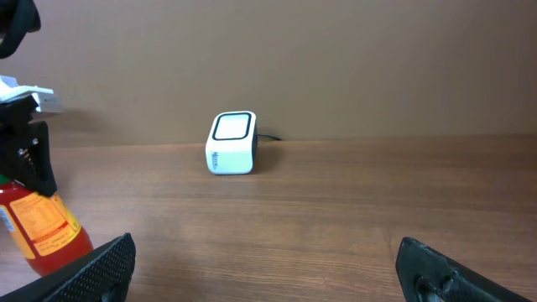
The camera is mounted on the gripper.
- How far is the white barcode scanner laterally from where the fingertips are? I need it in inches. Count right as positive.
= -2.6
- Camera view: the bottle left or right of the gripper?
= left
- What's the camera's distance to the bottle? I need it in inches.
= 11.9
